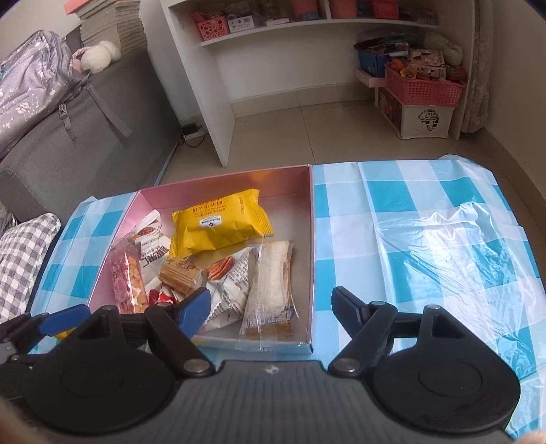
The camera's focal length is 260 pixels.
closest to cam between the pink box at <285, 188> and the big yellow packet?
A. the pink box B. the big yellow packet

B

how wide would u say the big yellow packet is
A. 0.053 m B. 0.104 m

A

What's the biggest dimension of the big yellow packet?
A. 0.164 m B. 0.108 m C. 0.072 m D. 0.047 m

B

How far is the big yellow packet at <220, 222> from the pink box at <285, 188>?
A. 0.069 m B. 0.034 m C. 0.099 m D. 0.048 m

C

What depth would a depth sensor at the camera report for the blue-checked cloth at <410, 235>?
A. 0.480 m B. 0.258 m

B

